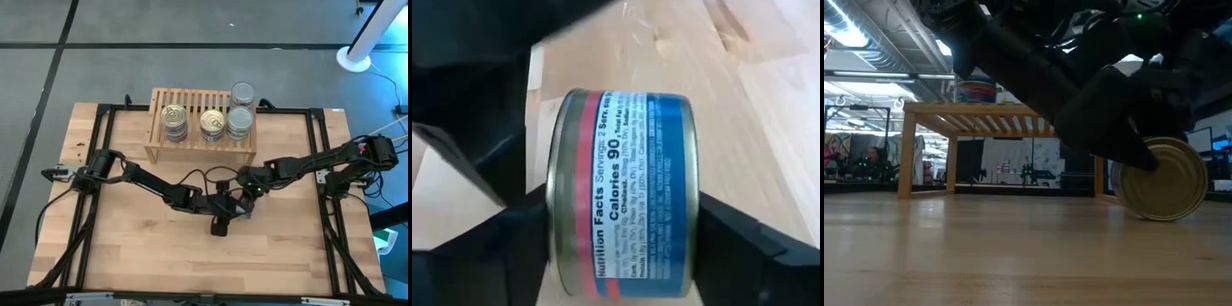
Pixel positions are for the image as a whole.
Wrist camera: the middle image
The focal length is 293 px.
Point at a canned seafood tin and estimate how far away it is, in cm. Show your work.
Pixel: (622, 193)
Endpoints: (548, 192), (697, 195)
Span in the image = √((697 − 548)² + (195 − 192)²) = 149 px
Physical span ≈ 4.3 cm
Depth = focal length × physical span ÷ span in the image = 293 × 4.3 ÷ 149 = 8.5 cm
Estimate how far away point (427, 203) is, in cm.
19.2
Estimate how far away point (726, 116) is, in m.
0.174
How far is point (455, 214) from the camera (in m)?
0.182
